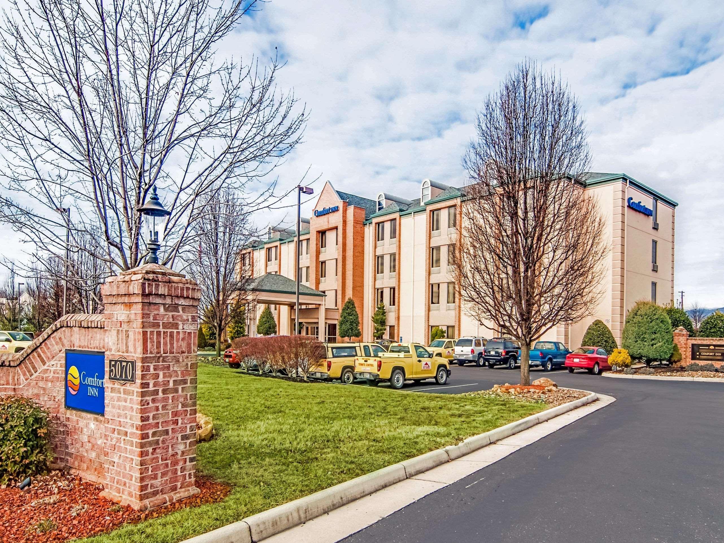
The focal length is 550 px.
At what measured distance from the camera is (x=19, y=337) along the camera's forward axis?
91.7 ft

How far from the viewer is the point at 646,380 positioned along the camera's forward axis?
77.7ft

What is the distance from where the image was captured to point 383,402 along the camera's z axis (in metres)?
13.5

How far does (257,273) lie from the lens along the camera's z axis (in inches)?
2523

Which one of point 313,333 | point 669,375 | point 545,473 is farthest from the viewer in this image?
point 313,333

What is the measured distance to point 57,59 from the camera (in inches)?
276

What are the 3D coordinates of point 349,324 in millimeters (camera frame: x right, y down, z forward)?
(-1037, 4599, 47788)

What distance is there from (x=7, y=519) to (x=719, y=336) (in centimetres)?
3375

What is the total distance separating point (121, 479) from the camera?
5658 millimetres

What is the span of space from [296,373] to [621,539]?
16318mm

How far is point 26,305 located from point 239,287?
133 ft

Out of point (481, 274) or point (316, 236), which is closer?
point (481, 274)

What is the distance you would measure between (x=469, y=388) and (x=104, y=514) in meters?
15.6

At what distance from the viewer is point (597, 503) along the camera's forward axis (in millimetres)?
6268

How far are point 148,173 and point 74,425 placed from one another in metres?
3.39

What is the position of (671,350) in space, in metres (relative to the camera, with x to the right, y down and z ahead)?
(15.75, 4.01, 27.38)

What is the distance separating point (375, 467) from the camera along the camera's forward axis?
7287 mm

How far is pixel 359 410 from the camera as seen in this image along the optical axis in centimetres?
1207

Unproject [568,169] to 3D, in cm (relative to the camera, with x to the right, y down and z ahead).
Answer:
(635, -313, 1665)

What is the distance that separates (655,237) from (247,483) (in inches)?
1527

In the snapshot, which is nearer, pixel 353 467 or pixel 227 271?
pixel 353 467

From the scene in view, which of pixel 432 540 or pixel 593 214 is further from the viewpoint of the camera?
pixel 593 214

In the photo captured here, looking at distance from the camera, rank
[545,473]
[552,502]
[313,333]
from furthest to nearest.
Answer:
[313,333] > [545,473] > [552,502]
